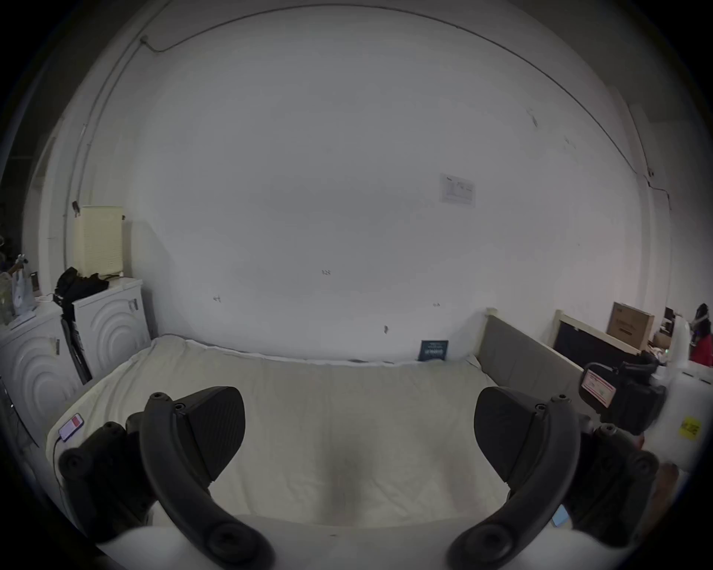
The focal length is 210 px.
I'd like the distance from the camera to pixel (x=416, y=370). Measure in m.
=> approx. 1.029 m
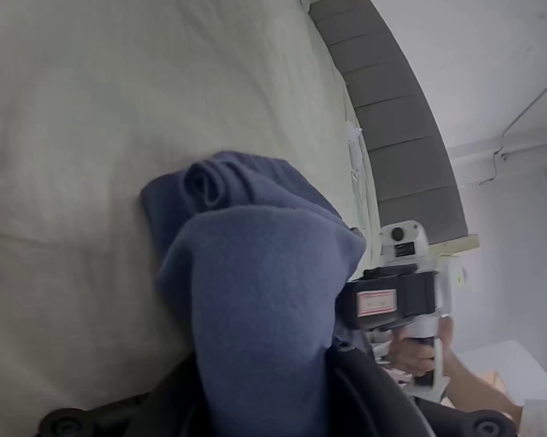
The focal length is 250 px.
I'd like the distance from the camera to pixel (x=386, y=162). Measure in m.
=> approx. 0.750 m
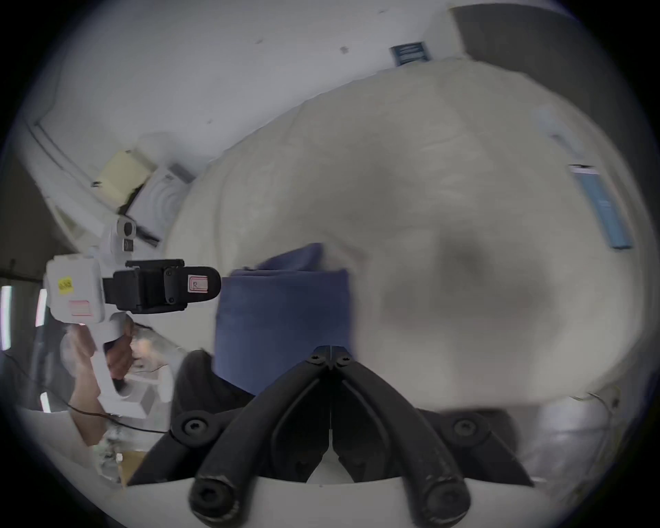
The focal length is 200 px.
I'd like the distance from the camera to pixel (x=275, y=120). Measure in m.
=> approx. 0.833 m
